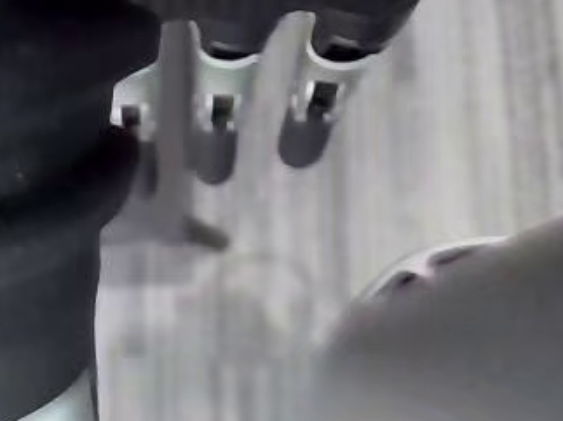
Question: How much distance separates the camera from the point at [466, 115] (mm)? A rough figure will do.
Answer: Approx. 662 millimetres

Question: How much distance separates the camera from the point at [232, 312] (mm)? A rough figure will do.
Answer: Approx. 660 millimetres

Question: How much distance separates the camera from the point at [208, 227] (mm)? A rough figure will do.
Answer: Approx. 690 millimetres

Question: How much distance separates the camera from the point at [208, 145] (mm)? A rough figure will do.
Answer: Approx. 169 millimetres

Question: How much distance separates the camera from the point at [562, 35] (mm)? A rough figure will do.
Answer: Approx. 663 millimetres

Question: How much distance separates the camera from the point at [215, 98] (mm)? A rough figure will do.
Answer: Approx. 135 millimetres

